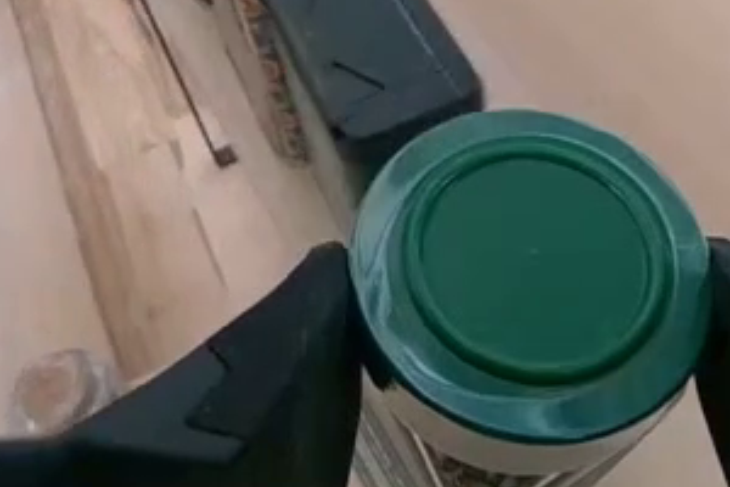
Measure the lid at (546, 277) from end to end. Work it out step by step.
Actual size ≈ 4.3 cm
Endpoints: (354, 277), (704, 277)
Apparent size = 704 − 354 = 350 px
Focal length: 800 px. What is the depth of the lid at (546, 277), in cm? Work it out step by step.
Distance = focal length × actual size / apparent size = 800 × 4.3 / 350 = 9.8 cm
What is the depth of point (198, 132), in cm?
43.6
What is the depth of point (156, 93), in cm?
45.3
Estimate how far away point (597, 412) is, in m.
0.086
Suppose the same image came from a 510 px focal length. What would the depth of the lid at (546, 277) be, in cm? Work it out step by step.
Distance = focal length × actual size / apparent size = 510 × 4.3 / 350 = 6.3 cm
